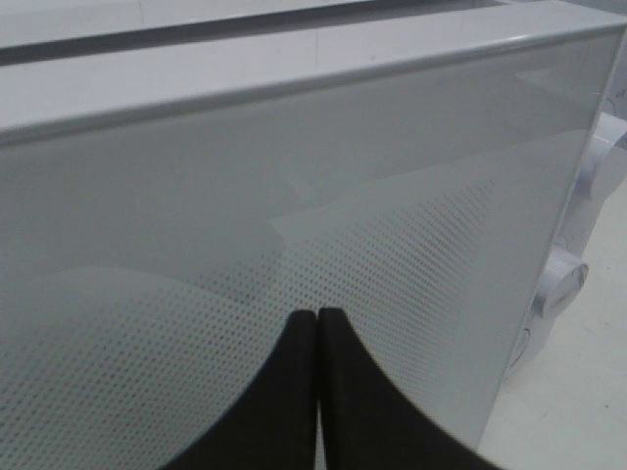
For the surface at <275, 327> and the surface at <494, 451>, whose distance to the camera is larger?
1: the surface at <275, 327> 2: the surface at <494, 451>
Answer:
2
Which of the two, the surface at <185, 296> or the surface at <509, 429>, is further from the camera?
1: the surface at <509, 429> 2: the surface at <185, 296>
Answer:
1
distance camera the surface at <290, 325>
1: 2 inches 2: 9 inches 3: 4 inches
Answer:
3
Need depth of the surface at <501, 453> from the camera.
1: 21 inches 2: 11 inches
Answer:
2
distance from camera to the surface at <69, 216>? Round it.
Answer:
4 inches
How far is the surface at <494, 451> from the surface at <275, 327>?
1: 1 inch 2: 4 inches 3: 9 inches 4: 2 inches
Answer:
3
